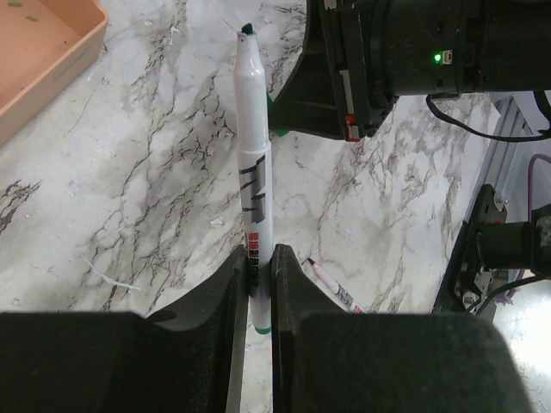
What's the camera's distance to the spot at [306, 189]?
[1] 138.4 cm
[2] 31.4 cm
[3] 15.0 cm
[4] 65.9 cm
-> 2
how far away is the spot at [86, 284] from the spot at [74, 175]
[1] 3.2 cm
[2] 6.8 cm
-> 2
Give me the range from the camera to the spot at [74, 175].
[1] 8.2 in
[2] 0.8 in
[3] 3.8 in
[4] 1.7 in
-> 1
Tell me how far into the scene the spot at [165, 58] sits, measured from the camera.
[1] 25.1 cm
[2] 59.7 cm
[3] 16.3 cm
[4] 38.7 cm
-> 1
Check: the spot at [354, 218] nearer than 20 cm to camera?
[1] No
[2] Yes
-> 1
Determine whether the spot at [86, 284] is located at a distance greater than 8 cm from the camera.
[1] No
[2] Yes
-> 2
